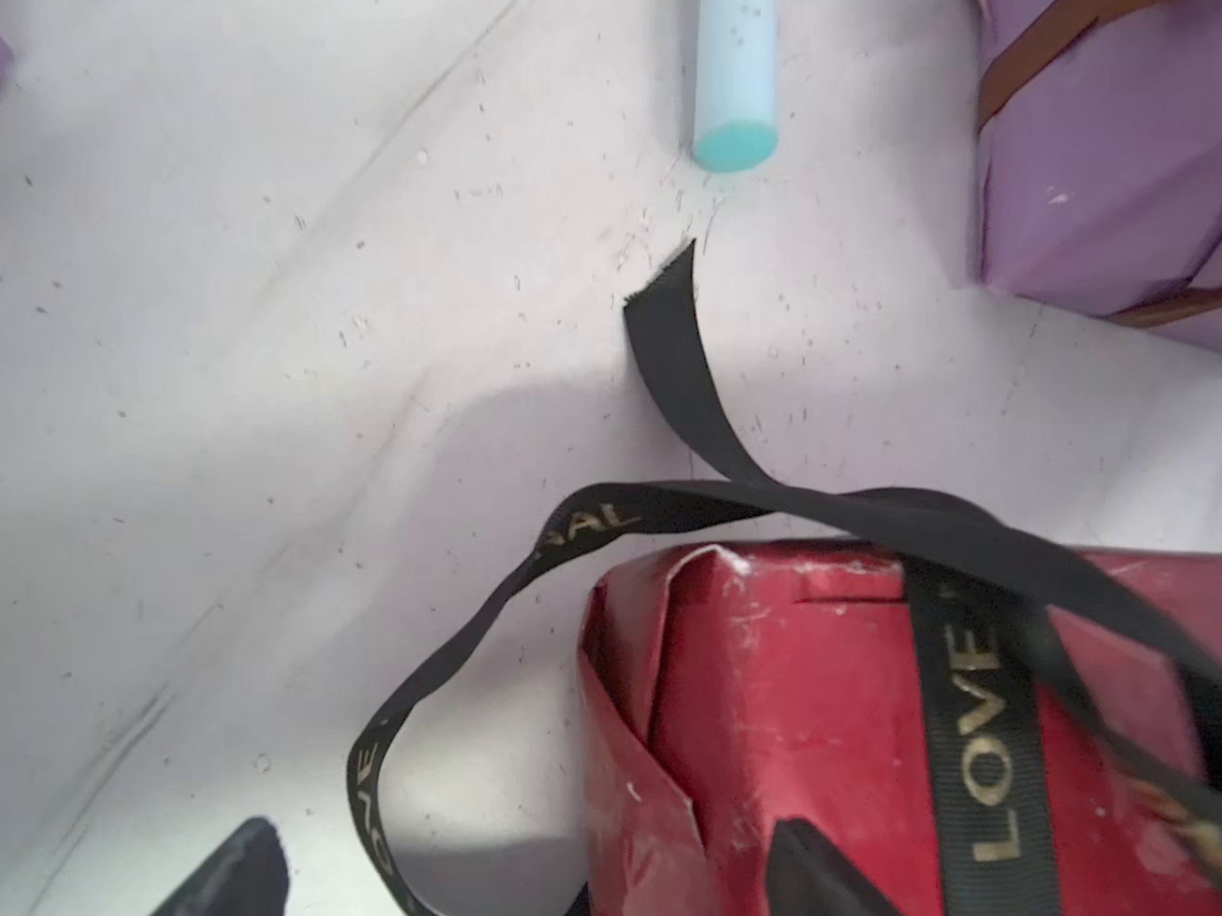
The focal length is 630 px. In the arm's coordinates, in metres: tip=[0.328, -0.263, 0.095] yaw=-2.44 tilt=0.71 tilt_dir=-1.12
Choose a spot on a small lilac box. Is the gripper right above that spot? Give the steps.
Small lilac box: at (1209, 141)
Where the gripper would land: (477, 763)
Offset right in the picture ≈ 0.181 m
Offset up in the picture ≈ 0.149 m
Picture right, in the arm's axes = (cos(yaw), sin(yaw)) = (cos(-2.44), sin(-2.44)) = (-0.764, -0.645)
Picture up, in the arm's axes = (-sin(yaw), cos(yaw)) = (0.645, -0.764)
Move = offset right · picture right + offset up · picture up = 0.181 · (-0.764, -0.645) + 0.149 · (0.645, -0.764) = (-0.042, -0.231) m
New position = tip + move = (0.328, -0.263) + (-0.042, -0.231) = (0.286, -0.494) m
Distance to move = √((-0.042)² + (-0.231)²) = 0.235 m
Lined up (within 0.02 m)? 0.235 ≥ 0.02, so no
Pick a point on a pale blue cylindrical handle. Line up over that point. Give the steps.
Pale blue cylindrical handle: at (738, 62)
Where the gripper would land: (477, 763)
Offset right in the picture ≈ 0.072 m
Offset up in the picture ≈ 0.191 m
Picture right, in the arm's axes = (cos(yaw), sin(yaw)) = (cos(-2.44), sin(-2.44)) = (-0.764, -0.645)
Picture up, in the arm's axes = (-sin(yaw), cos(yaw)) = (0.645, -0.764)
Move = offset right · picture right + offset up · picture up = 0.072 · (-0.764, -0.645) + 0.191 · (0.645, -0.764) = (0.068, -0.192) m
New position = tip + move = (0.328, -0.263) + (0.068, -0.192) = (0.396, -0.455) m
Distance to move = √(0.068² + (-0.192)²) = 0.204 m
Already lined up (within 0.02 m)? 0.204 ≥ 0.02, so no
